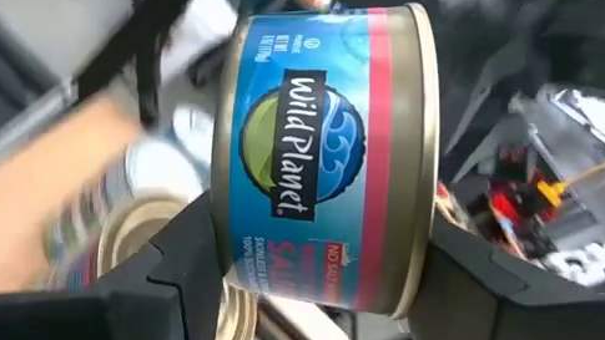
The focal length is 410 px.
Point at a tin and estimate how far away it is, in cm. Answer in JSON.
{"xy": [324, 173], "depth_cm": 8.0}
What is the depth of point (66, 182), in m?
0.404
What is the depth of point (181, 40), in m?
2.259
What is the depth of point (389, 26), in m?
0.087
